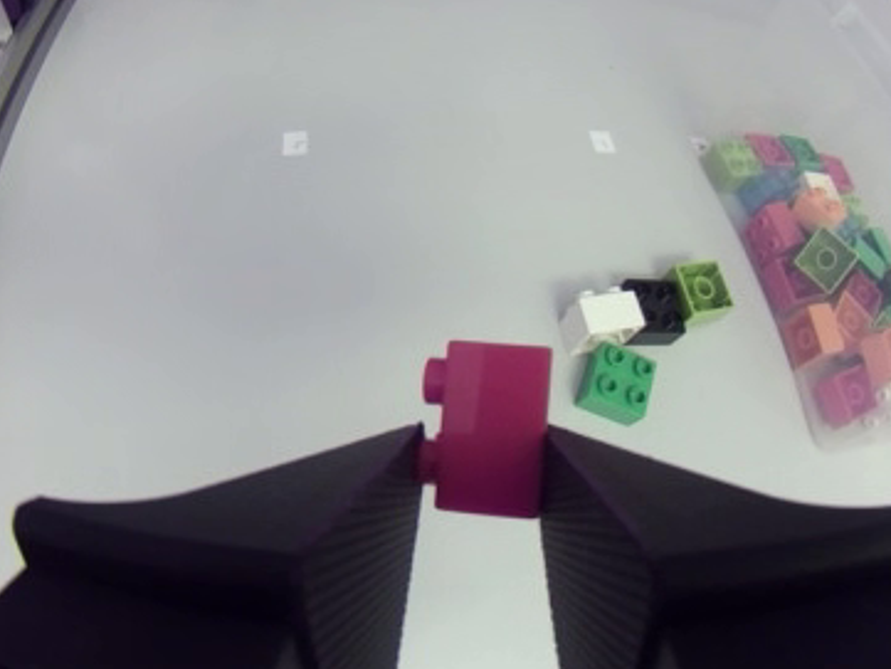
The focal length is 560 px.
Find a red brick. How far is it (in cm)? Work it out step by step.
Location: (489, 423)
Edges: (477, 515), (489, 345)
Size in pixels = √((489 − 477)² + (515 − 345)²) = 170 px
Actual size ≈ 3.2 cm
Depth = focal length × actual size ÷ size in pixels = 560 × 3.2 ÷ 170 = 10.5 cm
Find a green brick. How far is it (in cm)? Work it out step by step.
Location: (618, 383)
Edges: (605, 419), (628, 348)
Size in pixels = √((628 − 605)² + (419 − 348)²) = 75 px
Actual size ≈ 3.7 cm
Depth = focal length × actual size ÷ size in pixels = 560 × 3.7 ÷ 75 = 27.6 cm
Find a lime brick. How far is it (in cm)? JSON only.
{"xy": [699, 292], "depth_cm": 31.0}
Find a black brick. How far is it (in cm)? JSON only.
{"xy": [652, 307], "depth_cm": 29.1}
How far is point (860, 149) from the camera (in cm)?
23.1
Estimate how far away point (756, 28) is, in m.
0.502
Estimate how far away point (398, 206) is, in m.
0.310
